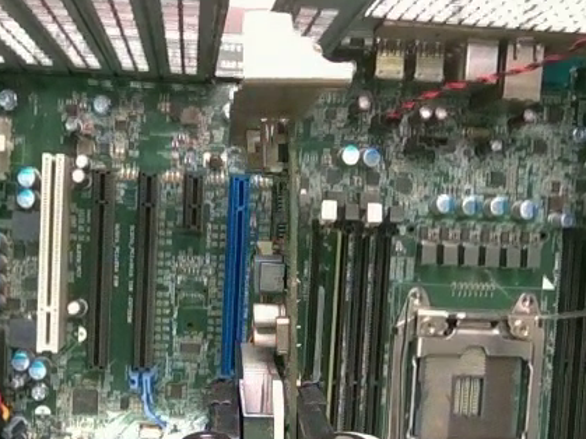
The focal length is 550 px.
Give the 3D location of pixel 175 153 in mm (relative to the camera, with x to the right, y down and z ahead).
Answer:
(-54, -30, 248)

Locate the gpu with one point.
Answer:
[263,390]

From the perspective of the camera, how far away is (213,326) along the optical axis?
9.91 inches

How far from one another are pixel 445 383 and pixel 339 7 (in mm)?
186

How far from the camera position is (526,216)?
270mm

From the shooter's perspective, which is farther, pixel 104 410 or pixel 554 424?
pixel 554 424

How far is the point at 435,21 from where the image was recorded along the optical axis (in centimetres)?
23.3

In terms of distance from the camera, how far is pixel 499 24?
0.767 feet

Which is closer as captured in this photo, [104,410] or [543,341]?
[104,410]

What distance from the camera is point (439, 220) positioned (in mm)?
271

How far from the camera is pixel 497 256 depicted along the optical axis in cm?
27.0

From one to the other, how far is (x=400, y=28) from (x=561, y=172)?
113 millimetres

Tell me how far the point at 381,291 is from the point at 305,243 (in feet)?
0.138

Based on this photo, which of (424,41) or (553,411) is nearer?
(424,41)

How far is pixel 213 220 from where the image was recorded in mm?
252

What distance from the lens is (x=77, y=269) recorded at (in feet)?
0.787

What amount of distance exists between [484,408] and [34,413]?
21.3cm

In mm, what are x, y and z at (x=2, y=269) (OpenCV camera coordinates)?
(-129, 22, 231)
